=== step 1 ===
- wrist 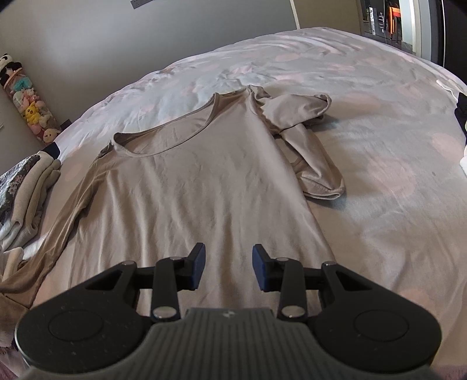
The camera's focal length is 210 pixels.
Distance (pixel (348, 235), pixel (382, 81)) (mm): 403
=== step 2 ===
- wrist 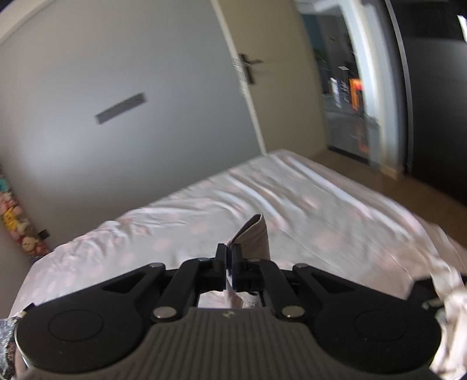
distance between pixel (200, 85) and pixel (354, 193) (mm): 1432
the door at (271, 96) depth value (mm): 1624
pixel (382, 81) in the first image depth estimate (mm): 350
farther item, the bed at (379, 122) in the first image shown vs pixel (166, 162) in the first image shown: pixel (166, 162) in the first image shown
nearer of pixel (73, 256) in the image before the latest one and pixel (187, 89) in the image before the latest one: pixel (73, 256) in the image before the latest one
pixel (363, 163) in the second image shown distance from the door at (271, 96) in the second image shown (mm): 991
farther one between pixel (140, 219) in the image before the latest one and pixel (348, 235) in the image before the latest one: pixel (140, 219) in the image before the latest one
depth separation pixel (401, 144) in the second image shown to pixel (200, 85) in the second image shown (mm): 379
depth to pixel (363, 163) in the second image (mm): 1659
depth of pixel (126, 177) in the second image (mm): 1715
